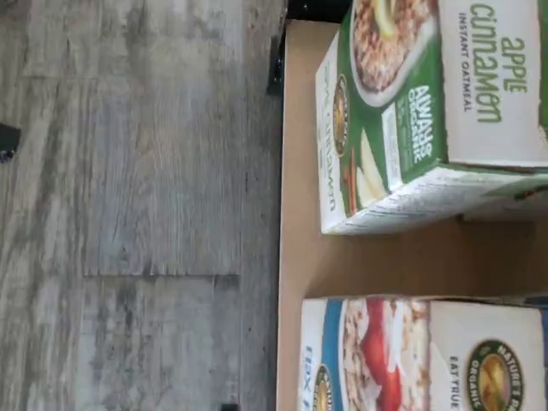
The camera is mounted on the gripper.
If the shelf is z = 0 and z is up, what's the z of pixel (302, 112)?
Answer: It's 0 millimetres up.
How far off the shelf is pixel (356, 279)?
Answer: It's 0 millimetres up.
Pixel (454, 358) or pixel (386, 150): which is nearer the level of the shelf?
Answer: Pixel (386, 150) is lower.
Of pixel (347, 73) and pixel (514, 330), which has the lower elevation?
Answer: Pixel (347, 73) is lower.
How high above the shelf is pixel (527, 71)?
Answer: It's 200 millimetres up.
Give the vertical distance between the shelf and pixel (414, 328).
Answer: Its height is 197 millimetres.
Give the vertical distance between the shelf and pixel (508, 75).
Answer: Its height is 200 millimetres.
